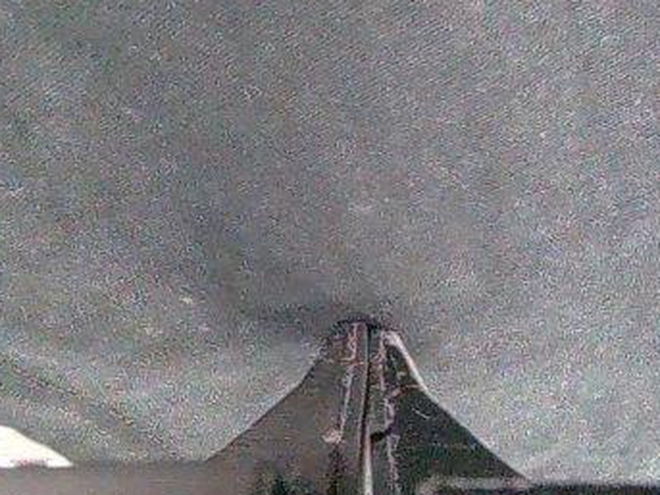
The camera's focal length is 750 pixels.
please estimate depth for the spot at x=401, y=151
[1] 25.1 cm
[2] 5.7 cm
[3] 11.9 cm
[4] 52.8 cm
3
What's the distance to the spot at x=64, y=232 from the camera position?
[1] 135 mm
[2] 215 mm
1
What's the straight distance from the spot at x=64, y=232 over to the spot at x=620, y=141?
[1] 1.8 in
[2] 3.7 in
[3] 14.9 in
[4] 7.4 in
2
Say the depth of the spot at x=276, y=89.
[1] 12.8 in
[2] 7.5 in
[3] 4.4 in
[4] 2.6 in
3
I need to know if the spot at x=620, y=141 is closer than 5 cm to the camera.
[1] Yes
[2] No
2
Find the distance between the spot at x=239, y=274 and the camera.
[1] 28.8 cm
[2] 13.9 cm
2
